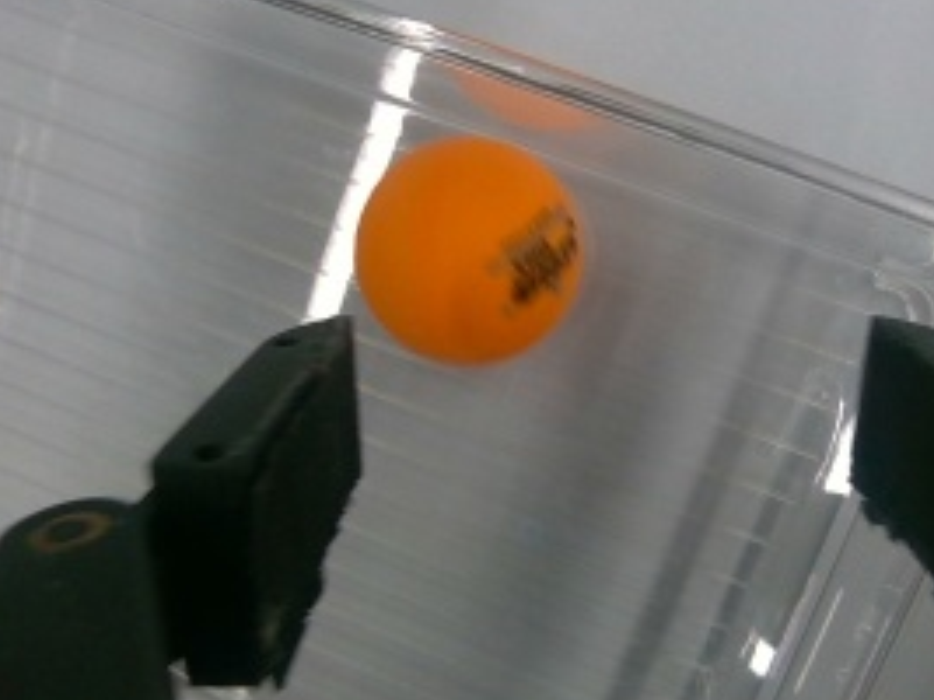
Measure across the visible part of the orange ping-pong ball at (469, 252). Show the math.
Physical size ≈ 4.0 cm
Endpoints: (355, 252), (582, 252)
Apparent size = 582 - 355 = 227 px
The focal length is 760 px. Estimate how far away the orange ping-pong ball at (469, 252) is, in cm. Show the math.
Distance from the camera = focal length × physical size / apparent size = 760 × 4.0 / 227 = 13.4 cm
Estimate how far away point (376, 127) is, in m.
0.16
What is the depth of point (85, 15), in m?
0.17
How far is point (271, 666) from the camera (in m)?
0.07
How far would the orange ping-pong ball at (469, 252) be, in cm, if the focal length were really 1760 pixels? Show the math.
Distance from the camera = focal length × physical size / apparent size = 1760 × 4.0 / 227 = 31.0 cm
